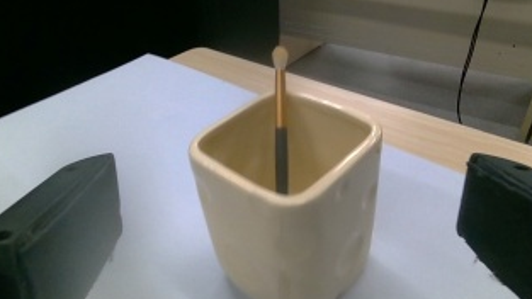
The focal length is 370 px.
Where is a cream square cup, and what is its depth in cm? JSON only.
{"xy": [289, 238], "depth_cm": 16.7}
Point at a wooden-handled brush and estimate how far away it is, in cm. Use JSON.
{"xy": [279, 55], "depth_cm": 22.4}
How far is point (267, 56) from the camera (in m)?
1.377
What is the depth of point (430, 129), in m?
0.397
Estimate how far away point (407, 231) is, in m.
0.269
